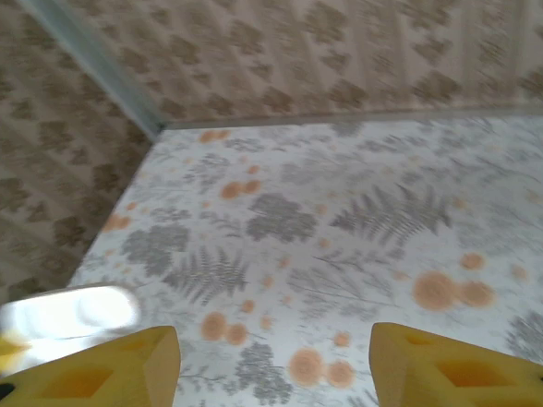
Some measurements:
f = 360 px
- point (287,204) z-depth: 573 millimetres
- further back: point (377,53) or point (245,163): Point (245,163)
- point (271,318) camera range: 475 millimetres
